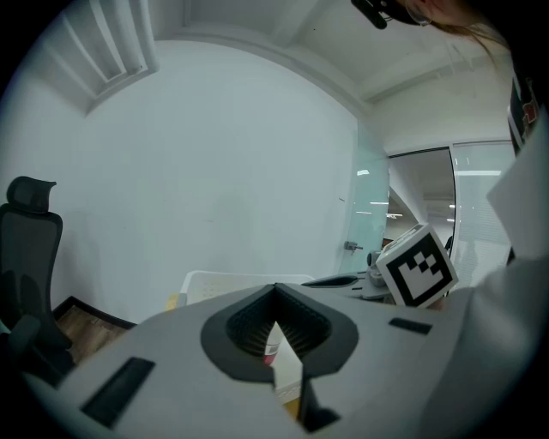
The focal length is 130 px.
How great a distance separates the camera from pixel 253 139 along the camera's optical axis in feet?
2.500

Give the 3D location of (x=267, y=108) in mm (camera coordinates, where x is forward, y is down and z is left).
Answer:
(767, -813, 54)

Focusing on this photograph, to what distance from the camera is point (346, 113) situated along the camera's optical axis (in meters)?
1.114

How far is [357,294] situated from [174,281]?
3.086 ft

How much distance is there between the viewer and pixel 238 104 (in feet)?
2.241

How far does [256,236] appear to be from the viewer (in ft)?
2.761

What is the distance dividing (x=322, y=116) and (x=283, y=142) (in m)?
0.569

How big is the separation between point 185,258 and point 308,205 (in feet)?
3.029

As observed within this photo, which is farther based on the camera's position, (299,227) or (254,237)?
(299,227)

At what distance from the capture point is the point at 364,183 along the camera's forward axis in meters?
1.221

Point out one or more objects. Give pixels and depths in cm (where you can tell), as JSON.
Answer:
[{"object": "basket", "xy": [215, 280], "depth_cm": 27.2}, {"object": "bottle", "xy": [271, 349]}]

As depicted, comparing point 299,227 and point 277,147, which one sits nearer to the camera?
point 277,147

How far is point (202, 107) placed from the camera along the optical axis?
59.9 centimetres

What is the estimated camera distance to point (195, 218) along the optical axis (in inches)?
26.61

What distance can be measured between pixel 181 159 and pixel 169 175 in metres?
0.111

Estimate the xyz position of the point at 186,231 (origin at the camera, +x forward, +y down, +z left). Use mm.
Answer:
(661, 64, 507)

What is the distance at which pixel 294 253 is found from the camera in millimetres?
981

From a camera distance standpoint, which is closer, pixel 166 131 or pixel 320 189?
pixel 166 131
